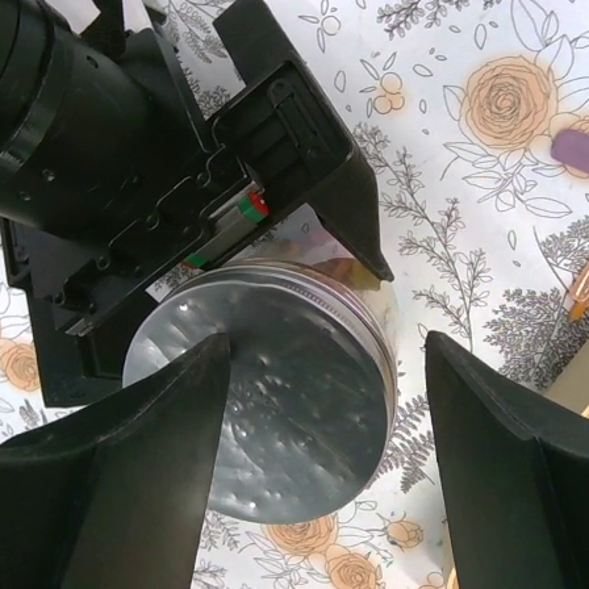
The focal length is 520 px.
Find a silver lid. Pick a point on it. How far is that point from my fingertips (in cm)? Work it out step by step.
Where the fingertips would meet: pixel (326, 345), depth ≈ 14.9 cm
Silver lid: pixel (312, 391), depth ≈ 15.2 cm
Ahead = object depth - fingertip depth = 15.2 - 14.9 = 0.3 cm
Right of the fingertips ≈ -0.4 cm
Down from the fingertips ≈ 1.4 cm
Total distance = sqrt(ahead^2 + right^2 + down^2) = sqrt(0.3^2 + (-0.4)^2 + 1.4^2) = 1.5 cm
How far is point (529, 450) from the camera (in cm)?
7.0
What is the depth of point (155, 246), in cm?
15.1
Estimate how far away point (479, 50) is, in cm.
22.1
